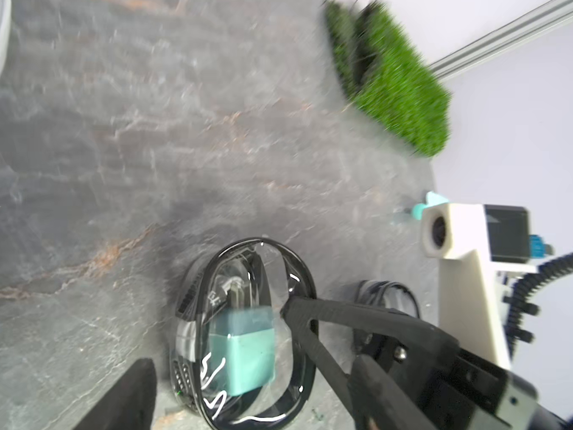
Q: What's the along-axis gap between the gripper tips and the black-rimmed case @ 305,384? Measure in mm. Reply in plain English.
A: Ignoring sideways offset, the black-rimmed case @ 305,384 is ahead of the fingertips along the approach axis by 43 millimeters.
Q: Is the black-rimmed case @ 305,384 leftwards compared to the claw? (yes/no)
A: No.
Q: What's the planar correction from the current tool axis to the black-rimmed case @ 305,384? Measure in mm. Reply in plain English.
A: In the end effector's frame, pointing the fingers straight at the black-rimmed case @ 305,384 calls for a shift of 33 millimeters to the right and 69 millimeters down.
